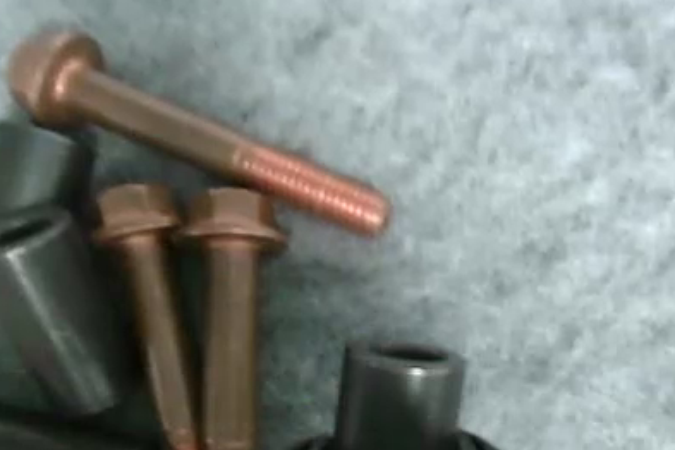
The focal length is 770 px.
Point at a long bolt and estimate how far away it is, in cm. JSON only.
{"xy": [60, 85], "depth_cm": 14.2}
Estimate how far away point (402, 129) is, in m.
0.151
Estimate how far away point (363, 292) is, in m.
0.148
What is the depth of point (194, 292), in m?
0.147
